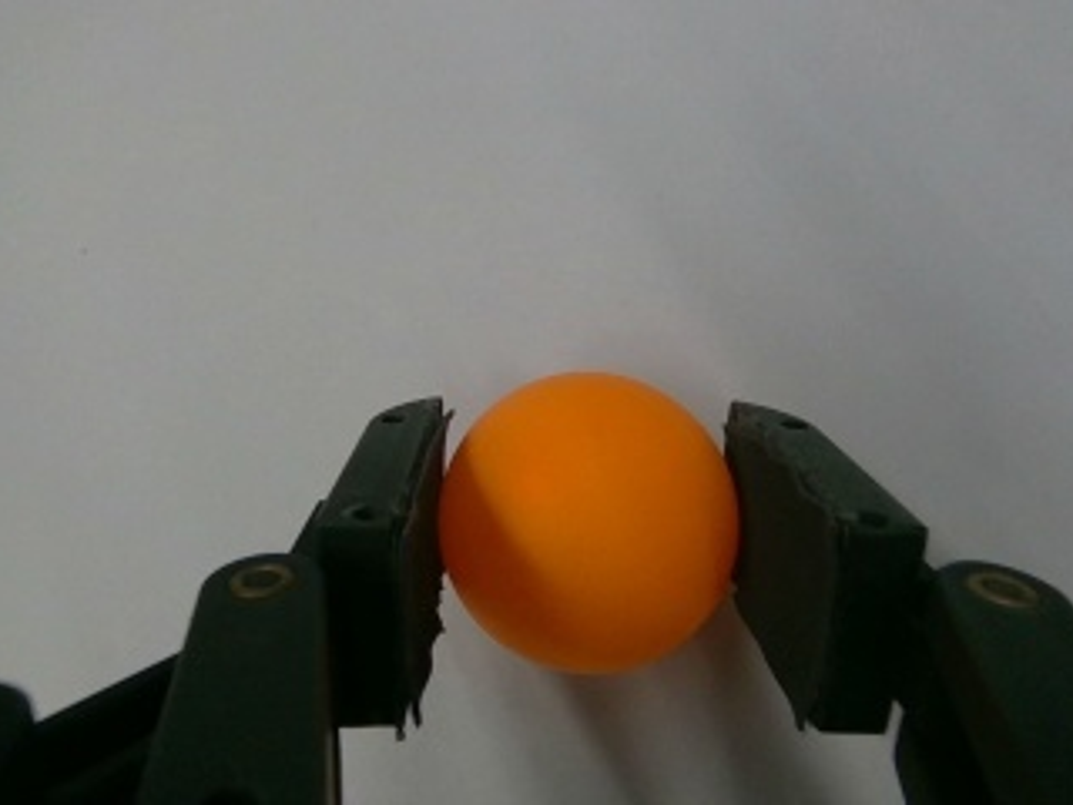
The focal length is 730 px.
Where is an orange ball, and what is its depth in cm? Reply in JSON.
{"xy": [588, 531], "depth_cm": 7.6}
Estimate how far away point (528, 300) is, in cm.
13.9
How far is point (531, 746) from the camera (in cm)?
11.6
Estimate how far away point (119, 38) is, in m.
0.180
